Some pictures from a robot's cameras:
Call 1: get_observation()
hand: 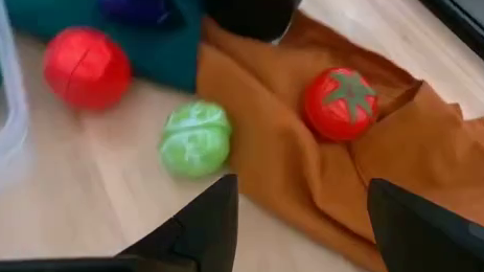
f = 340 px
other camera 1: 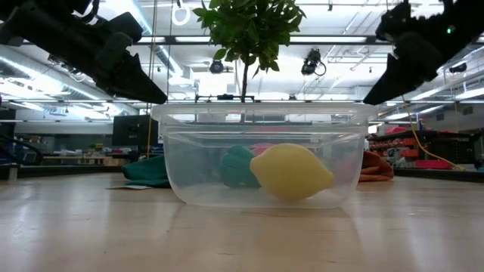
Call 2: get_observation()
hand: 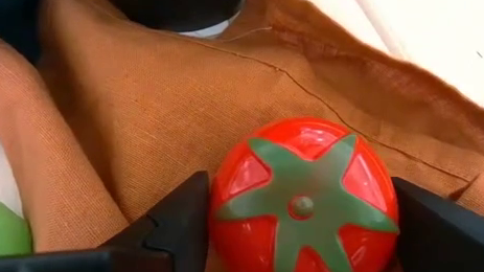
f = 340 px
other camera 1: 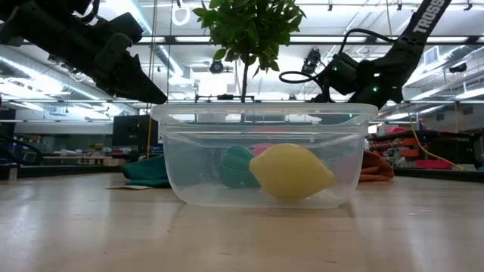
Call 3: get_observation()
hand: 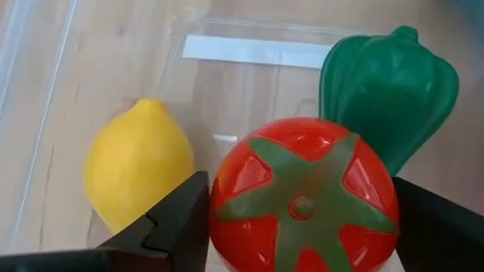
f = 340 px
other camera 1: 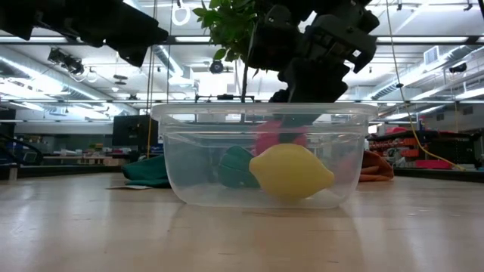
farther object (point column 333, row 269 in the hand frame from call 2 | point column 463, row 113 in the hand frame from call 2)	Point column 463, row 113 in the hand frame from call 2.
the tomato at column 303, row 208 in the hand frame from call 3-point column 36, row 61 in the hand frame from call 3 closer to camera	The tomato at column 303, row 208 in the hand frame from call 3.
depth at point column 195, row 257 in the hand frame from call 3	0.08 m.
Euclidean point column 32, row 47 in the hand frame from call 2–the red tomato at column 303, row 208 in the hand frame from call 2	0.14 m.
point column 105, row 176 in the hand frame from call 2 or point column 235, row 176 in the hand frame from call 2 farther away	Point column 105, row 176 in the hand frame from call 2.
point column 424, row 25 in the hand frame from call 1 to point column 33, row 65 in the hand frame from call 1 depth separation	0.08 m.
